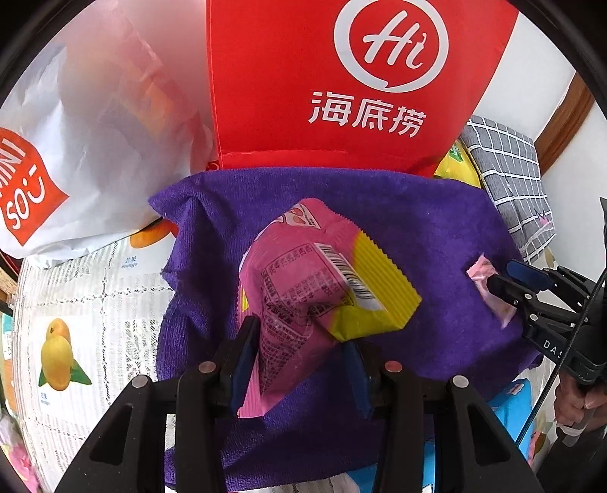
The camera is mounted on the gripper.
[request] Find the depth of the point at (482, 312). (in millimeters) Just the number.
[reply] 173
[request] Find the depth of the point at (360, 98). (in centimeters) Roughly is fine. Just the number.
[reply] 13
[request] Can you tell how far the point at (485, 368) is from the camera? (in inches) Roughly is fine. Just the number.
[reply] 6
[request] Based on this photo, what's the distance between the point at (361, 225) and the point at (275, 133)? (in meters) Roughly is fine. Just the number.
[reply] 0.10
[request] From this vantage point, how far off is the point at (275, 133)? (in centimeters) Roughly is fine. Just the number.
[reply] 15
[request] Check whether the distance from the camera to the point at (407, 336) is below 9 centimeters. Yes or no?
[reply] no
